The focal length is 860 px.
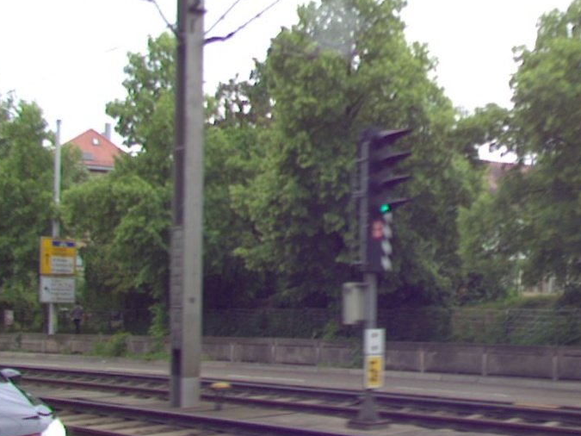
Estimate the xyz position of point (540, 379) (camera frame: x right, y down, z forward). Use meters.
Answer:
(6.10, 3.79, 20.11)

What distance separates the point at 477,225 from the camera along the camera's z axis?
22.6 meters

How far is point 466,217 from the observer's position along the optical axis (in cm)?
2270

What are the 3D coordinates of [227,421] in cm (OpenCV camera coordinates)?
(-81, 259, 1125)

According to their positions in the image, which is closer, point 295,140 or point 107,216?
point 295,140

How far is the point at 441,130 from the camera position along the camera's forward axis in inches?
857

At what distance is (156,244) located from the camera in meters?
33.3

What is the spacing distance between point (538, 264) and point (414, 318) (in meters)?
10.9

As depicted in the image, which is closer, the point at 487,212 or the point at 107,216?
the point at 487,212

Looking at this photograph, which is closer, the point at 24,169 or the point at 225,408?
the point at 225,408

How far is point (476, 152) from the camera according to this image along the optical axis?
2245cm

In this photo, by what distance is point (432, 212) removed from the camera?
28437 mm

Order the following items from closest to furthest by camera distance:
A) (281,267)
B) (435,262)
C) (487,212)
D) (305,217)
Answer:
(487,212)
(305,217)
(281,267)
(435,262)

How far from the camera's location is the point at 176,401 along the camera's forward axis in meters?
15.0

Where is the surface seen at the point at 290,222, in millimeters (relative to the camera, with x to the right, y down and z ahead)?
(72, 168, 26966)

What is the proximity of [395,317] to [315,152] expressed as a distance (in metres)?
7.60

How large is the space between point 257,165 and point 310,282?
4.99 meters

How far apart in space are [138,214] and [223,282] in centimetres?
500

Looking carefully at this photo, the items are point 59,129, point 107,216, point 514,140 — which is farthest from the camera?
point 59,129

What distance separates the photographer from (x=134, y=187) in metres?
34.8

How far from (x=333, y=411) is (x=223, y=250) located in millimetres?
25236

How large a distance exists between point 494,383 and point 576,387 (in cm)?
220

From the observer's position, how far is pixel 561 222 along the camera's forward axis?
20268 mm
